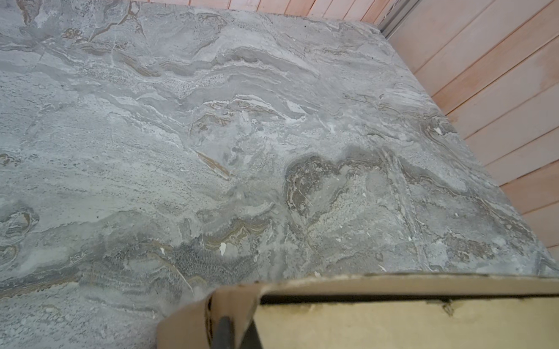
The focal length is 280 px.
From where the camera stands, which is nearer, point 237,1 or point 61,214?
point 61,214

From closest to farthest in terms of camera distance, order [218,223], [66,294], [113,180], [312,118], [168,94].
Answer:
[66,294]
[113,180]
[218,223]
[168,94]
[312,118]

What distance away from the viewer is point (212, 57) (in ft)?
1.382

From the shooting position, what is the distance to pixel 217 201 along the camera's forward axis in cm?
31.6

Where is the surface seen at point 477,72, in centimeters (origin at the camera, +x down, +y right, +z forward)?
(-21.3, 42.9, 70.9)

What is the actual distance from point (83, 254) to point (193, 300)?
0.106m

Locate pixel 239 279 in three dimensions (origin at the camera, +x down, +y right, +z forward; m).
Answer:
(0.100, -0.044, 0.290)

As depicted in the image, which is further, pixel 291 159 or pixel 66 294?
pixel 291 159

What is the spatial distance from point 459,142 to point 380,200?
33.1 centimetres

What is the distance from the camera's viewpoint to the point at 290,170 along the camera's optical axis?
39.5 centimetres

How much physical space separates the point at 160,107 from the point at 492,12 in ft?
2.353

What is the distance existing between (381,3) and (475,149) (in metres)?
0.394

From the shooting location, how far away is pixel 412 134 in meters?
0.594

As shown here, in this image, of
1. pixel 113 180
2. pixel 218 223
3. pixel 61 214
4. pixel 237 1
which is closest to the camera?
pixel 61 214

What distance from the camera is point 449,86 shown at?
2.463 ft

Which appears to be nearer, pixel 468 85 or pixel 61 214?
pixel 61 214

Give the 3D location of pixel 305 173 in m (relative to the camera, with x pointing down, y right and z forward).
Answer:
(-0.001, 0.033, 0.406)

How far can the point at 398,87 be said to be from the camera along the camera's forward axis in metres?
0.666

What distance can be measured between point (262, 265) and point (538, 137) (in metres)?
0.659

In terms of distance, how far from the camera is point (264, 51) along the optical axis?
19.41 inches

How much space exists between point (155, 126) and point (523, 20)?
737mm

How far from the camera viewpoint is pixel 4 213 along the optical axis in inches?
8.19

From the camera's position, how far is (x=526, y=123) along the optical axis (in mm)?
671
